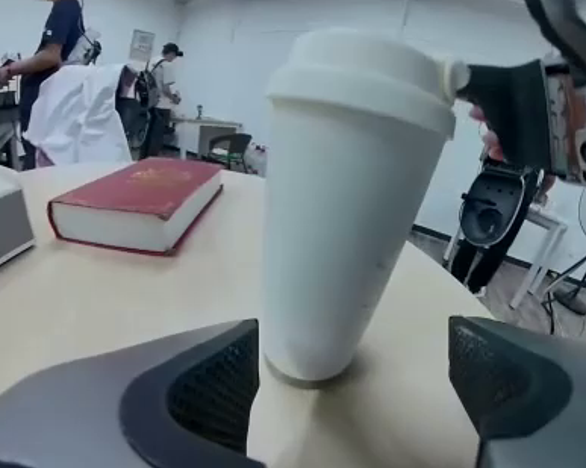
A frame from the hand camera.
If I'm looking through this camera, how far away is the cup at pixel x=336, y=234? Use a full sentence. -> From the viewpoint of this photo, the cup at pixel x=336, y=234 is 0.096 meters away.
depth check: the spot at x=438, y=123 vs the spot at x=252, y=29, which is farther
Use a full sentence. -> Between the spot at x=438, y=123 and the spot at x=252, y=29, the more distant from the lens is the spot at x=252, y=29.
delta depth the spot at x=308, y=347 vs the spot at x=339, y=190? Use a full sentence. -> The depth gap between the spot at x=339, y=190 and the farther spot at x=308, y=347 is 0.048 meters.
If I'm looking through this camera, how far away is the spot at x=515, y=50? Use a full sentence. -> The camera sees the spot at x=515, y=50 at a depth of 1.234 meters.
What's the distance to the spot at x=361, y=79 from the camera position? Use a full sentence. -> Along the camera's viewing axis, the spot at x=361, y=79 is 0.064 meters out.
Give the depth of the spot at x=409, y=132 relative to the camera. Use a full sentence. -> From where the picture was taken, the spot at x=409, y=132 is about 0.072 meters away.
